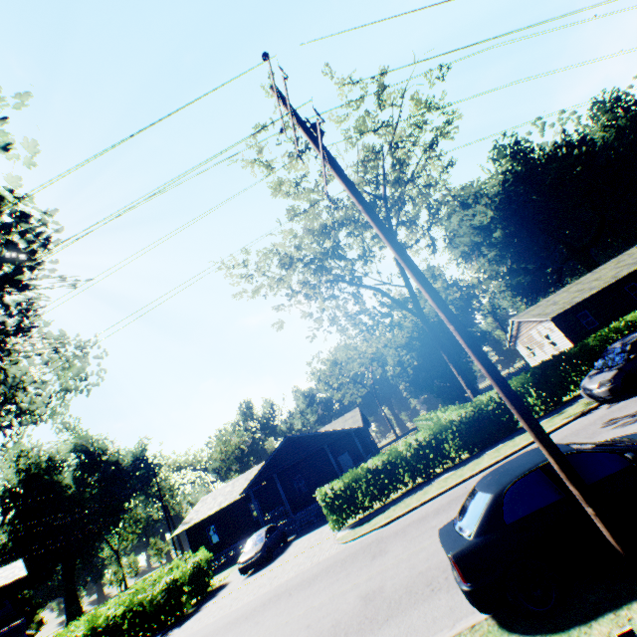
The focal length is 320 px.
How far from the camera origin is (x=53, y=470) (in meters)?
63.4

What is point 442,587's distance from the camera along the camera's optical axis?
22.1 ft

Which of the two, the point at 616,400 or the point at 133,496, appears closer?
the point at 616,400

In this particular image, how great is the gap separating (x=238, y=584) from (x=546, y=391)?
20.1 meters

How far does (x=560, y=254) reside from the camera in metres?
61.7

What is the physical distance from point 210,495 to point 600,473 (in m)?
40.0

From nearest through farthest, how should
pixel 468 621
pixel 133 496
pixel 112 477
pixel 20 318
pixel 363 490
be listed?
1. pixel 468 621
2. pixel 20 318
3. pixel 363 490
4. pixel 112 477
5. pixel 133 496

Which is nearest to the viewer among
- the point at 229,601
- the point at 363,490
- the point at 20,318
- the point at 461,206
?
the point at 20,318

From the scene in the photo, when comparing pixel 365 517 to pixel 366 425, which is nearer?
pixel 365 517

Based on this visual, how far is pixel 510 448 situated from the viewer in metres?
13.7

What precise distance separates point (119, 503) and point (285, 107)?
91.2m

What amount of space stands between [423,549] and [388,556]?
1493 millimetres

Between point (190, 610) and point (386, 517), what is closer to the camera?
point (386, 517)

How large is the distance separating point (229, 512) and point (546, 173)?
64.4m

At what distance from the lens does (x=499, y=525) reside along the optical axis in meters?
5.07

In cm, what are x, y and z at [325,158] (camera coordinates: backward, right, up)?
(-738, 17, 370)

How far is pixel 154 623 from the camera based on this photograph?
1780 cm

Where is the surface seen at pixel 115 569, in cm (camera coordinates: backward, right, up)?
(-7325, -4658, -5780)

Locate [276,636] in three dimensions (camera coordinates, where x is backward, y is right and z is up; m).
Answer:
(-8.88, -1.18, -8.87)

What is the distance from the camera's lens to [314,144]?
761 centimetres

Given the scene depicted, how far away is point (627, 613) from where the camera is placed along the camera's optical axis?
12.7 ft

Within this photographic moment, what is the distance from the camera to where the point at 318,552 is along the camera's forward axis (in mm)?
14805

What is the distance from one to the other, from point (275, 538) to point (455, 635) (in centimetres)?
1960
